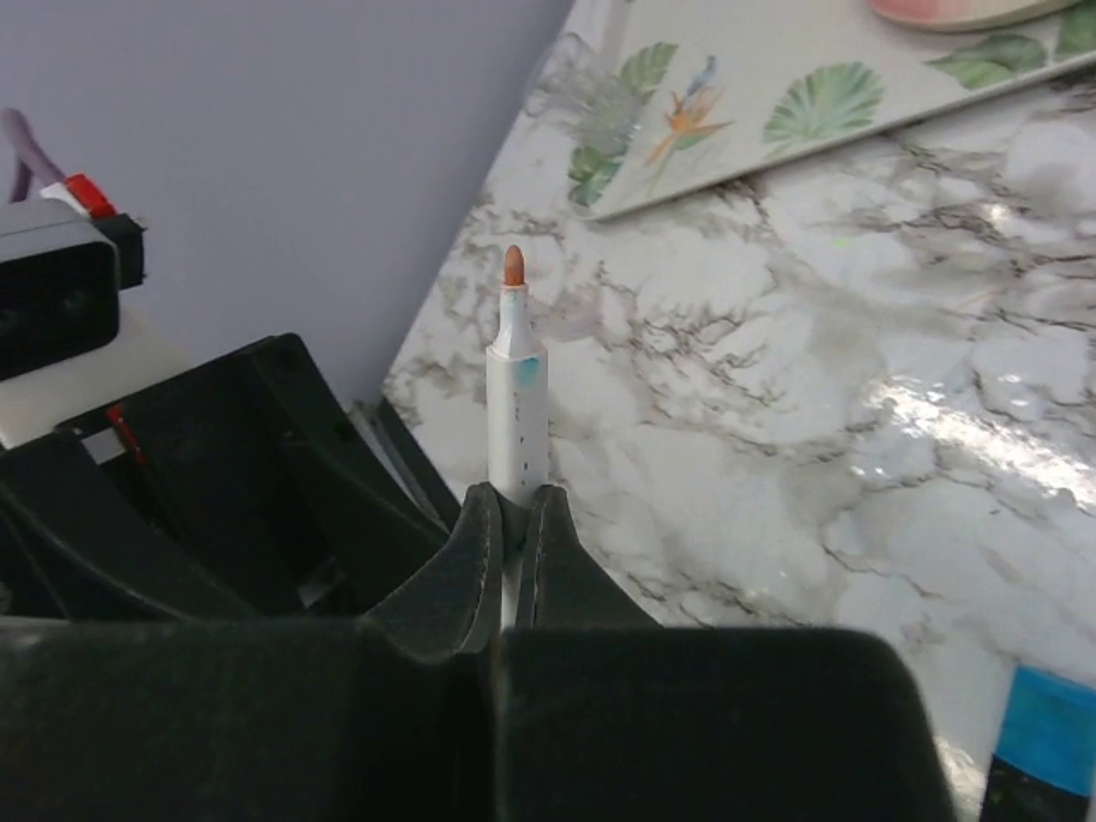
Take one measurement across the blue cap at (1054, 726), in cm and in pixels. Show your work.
Actual size ≈ 3.3 cm
Endpoints: (1041, 780), (1066, 681)
Size in pixels = √((1066 − 1041)² + (780 − 681)²) = 102 px
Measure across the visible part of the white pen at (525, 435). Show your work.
Actual size ≈ 1.2 cm
Endpoints: (488, 435), (547, 435)
Size in pixels = 547 − 488 = 59 px
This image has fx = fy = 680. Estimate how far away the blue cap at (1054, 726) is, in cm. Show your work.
Depth = focal length × actual size / size in pixels = 680 × 3.3 / 102 = 22.0 cm
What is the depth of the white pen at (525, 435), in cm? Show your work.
Depth = focal length × actual size / size in pixels = 680 × 1.2 / 59 = 13.8 cm
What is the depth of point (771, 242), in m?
0.38
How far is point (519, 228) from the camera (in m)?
0.60
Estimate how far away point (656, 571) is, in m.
0.38
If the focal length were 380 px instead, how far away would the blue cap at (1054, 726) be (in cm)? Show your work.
Depth = focal length × actual size / size in pixels = 380 × 3.3 / 102 = 12.3 cm
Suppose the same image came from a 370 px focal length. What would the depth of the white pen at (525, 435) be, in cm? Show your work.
Depth = focal length × actual size / size in pixels = 370 × 1.2 / 59 = 7.5 cm
